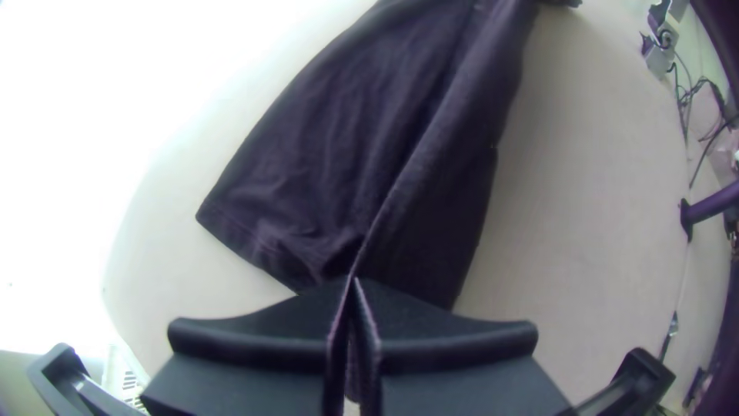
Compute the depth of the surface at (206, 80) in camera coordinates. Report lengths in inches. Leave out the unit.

13.1

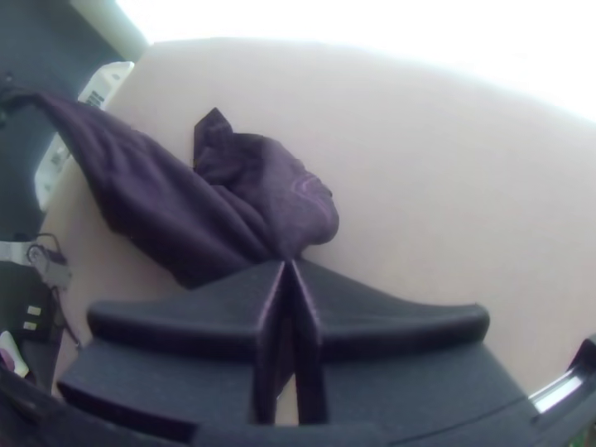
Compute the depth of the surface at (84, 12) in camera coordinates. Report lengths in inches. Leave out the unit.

36.0

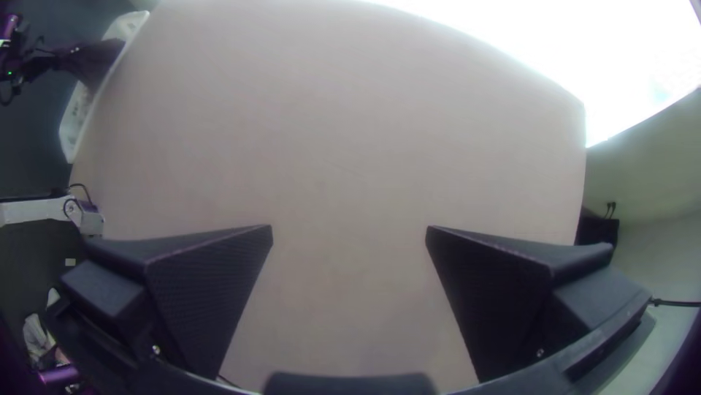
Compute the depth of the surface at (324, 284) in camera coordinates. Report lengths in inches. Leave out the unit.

12.4

